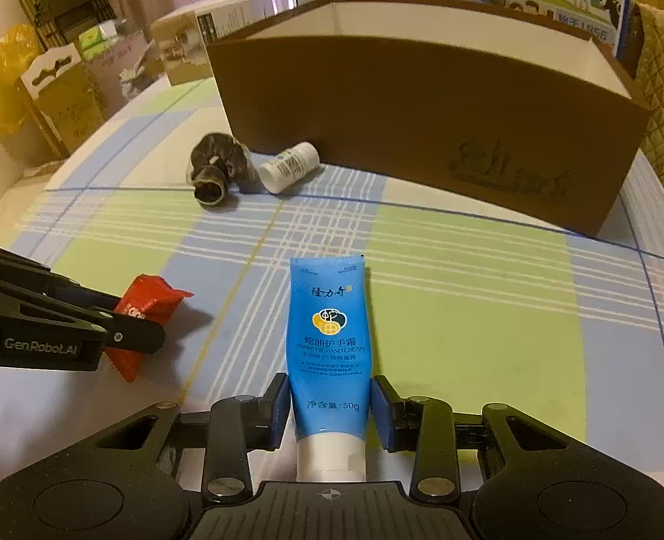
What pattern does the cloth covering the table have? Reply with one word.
Plaid
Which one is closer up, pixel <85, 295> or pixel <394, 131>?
Closer: pixel <85, 295>
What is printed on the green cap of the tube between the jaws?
The cap is white, not green.
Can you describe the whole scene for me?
A black gripper has its jaws on either side of a blue tube with a white cap, above a table covered with a patterned cloth. Another black gripper at the left holds a small red wrapped item. Farther back are a small white bottle, a dark object and a large open brown box, with more boxes and a yellow bag in the background.
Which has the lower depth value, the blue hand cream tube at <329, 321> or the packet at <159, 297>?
The closer one is the blue hand cream tube.
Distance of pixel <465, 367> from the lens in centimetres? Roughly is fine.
Maybe 19 cm.
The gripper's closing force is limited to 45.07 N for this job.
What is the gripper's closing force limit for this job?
The closing force limit is 45.07 N.
